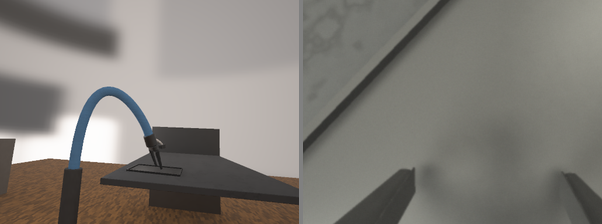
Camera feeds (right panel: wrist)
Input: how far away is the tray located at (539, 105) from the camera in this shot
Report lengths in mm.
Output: 126
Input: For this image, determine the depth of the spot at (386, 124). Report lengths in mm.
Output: 144
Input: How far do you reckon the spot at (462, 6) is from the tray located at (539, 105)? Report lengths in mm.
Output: 76
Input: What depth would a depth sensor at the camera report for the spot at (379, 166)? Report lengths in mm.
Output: 141
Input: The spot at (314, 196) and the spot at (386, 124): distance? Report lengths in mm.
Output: 50
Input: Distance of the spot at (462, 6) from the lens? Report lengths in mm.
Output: 145
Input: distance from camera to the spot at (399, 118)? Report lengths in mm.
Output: 143
